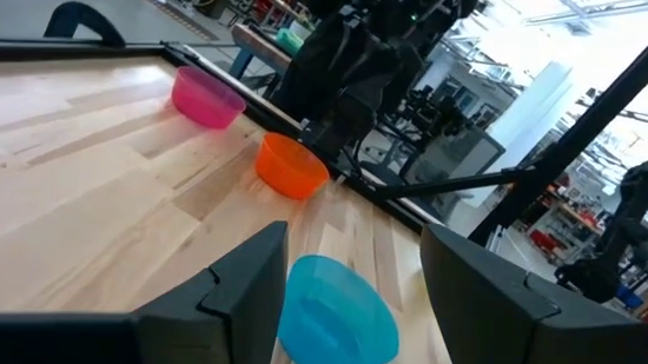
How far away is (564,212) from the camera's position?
16.681ft

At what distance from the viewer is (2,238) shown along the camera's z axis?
0.263 metres

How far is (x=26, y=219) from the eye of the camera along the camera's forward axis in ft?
0.926

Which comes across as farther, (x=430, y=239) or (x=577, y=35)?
(x=577, y=35)

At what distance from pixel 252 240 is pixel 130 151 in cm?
38.2

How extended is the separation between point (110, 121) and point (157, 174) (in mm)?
94

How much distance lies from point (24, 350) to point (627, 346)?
0.200ft

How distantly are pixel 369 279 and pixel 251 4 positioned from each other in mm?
5376

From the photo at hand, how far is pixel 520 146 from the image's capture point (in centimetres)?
426.4

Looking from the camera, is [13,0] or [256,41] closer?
[256,41]

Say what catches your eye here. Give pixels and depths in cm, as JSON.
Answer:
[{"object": "teal bowl", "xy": [336, 315], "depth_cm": 39.5}]

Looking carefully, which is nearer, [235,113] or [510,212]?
[235,113]

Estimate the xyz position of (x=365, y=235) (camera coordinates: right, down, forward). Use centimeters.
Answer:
(6.9, 8.7, 62.7)

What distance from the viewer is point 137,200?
364 millimetres

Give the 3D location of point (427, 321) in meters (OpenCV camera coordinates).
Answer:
(0.139, 0.188, 0.517)

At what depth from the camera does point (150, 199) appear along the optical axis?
0.376m

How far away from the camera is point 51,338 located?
0.035 metres

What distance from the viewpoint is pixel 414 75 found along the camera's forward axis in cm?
59.0
